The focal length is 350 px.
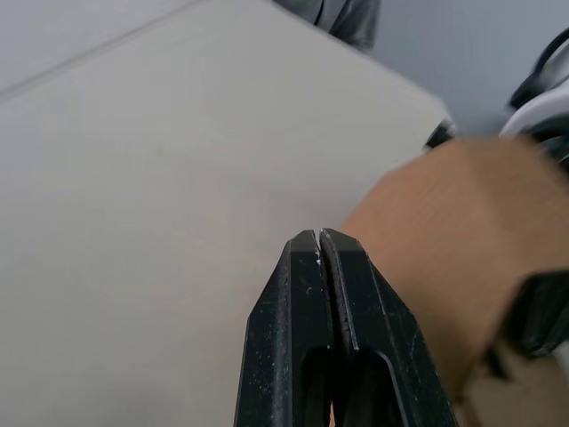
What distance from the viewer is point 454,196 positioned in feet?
0.352

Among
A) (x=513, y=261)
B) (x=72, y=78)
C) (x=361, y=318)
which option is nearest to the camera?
(x=361, y=318)

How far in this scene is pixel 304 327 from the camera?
2.33 inches

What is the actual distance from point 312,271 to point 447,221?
58mm

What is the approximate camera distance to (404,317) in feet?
0.205

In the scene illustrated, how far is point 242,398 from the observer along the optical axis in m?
0.053

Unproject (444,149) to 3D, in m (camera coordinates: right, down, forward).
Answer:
(0.054, -0.021, 0.117)

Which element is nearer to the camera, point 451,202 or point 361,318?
point 361,318

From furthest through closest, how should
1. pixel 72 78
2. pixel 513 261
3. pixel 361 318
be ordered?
pixel 72 78 → pixel 513 261 → pixel 361 318

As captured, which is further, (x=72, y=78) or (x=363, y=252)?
(x=72, y=78)

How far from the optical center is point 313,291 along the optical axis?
0.214 ft

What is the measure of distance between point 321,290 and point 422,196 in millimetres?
69

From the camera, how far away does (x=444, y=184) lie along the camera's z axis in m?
0.112

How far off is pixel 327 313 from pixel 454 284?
54 mm

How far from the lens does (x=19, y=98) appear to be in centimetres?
19.9

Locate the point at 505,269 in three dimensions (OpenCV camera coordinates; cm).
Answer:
(5.6, 1.5, 8.8)

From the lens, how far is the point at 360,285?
6.6cm

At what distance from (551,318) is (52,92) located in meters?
0.271

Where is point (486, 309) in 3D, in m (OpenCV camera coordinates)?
(0.052, 0.025, 0.090)

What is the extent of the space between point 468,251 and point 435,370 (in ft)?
0.169

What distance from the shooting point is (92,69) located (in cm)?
24.1

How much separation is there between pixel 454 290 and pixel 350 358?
0.182 ft

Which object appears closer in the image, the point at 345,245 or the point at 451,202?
the point at 345,245
